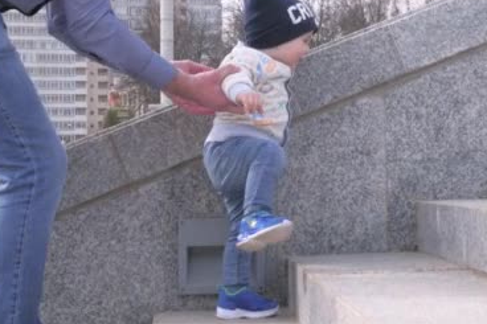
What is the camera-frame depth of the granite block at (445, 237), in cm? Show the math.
Edge pixels: (448, 200), (448, 260)
Real size across the line of sight ≈ 23.3 cm
Size in pixels = 260 - 200 = 60 px
Focal length ≈ 1020 px
Distance from the camera = focal length × real size / size in pixels = 1020 × 23.3 / 60 = 396.1 cm
